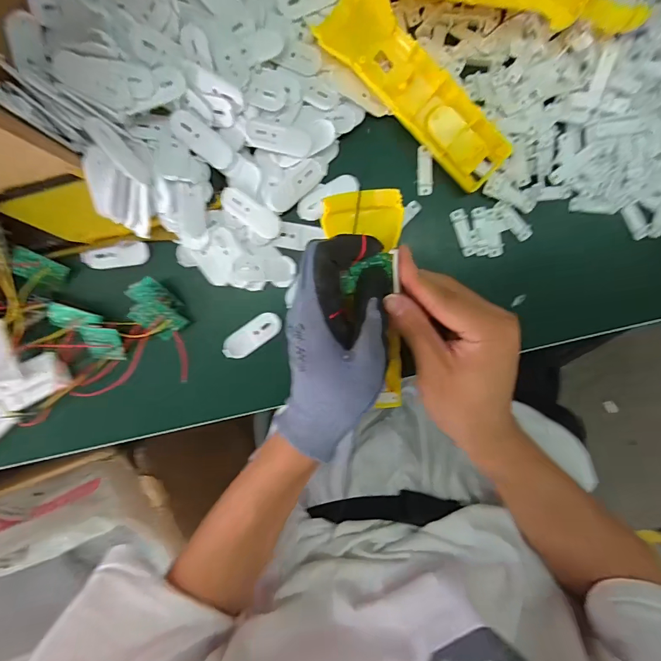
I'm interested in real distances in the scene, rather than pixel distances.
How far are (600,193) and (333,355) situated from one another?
0.801 ft

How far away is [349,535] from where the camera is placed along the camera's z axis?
1.237ft

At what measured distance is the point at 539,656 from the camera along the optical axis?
0.279 meters

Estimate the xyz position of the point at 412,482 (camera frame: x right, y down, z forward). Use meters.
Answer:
(0.081, 0.150, 0.389)

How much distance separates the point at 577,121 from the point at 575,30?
0.062 meters

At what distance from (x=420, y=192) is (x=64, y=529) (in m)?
0.681

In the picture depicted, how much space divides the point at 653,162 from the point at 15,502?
1048 mm

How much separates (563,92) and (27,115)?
0.356m

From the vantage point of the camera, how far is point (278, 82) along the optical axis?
0.896 feet

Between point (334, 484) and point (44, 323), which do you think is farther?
point (334, 484)

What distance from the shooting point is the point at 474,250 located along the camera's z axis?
1.021ft

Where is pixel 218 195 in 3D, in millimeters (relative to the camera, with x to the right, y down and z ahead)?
(-83, -101, 292)

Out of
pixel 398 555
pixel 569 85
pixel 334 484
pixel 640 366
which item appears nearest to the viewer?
pixel 569 85

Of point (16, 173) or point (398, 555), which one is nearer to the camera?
point (16, 173)

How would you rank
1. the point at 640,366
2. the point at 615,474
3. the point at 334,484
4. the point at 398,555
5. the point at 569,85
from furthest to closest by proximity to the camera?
the point at 615,474 > the point at 640,366 > the point at 334,484 > the point at 398,555 > the point at 569,85

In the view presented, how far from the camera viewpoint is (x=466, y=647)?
9.11 inches

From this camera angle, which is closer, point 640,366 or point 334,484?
point 334,484

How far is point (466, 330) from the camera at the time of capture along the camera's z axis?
0.813 feet

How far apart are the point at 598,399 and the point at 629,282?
114.2cm

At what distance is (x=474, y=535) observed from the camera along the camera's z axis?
338 mm

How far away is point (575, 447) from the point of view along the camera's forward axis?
42.4 centimetres

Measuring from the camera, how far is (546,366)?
45.3 cm

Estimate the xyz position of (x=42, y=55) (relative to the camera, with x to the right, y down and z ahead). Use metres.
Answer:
(-0.184, -0.176, 0.251)
